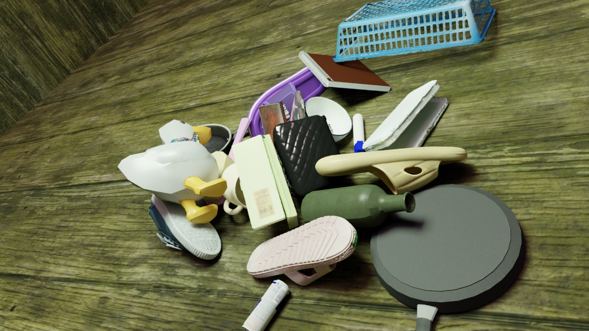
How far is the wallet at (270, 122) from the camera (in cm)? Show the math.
Opposite edges: (264, 105), (272, 140)
Physical size across the view ~ 8.4 cm
Size in pixels = sqrt((272 - 264)**2 + (140 - 105)**2) = 36 px
Focal length ~ 420 px
Distance = focal length * physical size / size in pixels = 420 * 8.4 / 36 = 98.0 cm
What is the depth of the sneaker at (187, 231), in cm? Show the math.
Opposite edges: (149, 214), (221, 241)
Physical size across the view ~ 16.4 cm
Size in pixels = sqrt((221 - 149)**2 + (241 - 214)**2) = 77 px
Distance = focal length * physical size / size in pixels = 420 * 16.4 / 77 = 89.5 cm
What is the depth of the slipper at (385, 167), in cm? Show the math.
Opposite edges: (315, 168), (467, 154)
Physical size across the view ~ 27.2 cm
Size in pixels = sqrt((467 - 315)**2 + (168 - 154)**2) = 153 px
Distance = focal length * physical size / size in pixels = 420 * 27.2 / 153 = 74.7 cm
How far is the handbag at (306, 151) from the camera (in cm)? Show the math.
Opposite edges: (295, 120), (320, 189)
Physical size across the view ~ 15.1 cm
Size in pixels = sqrt((320 - 295)**2 + (189 - 120)**2) = 73 px
Distance = focal length * physical size / size in pixels = 420 * 15.1 / 73 = 86.9 cm
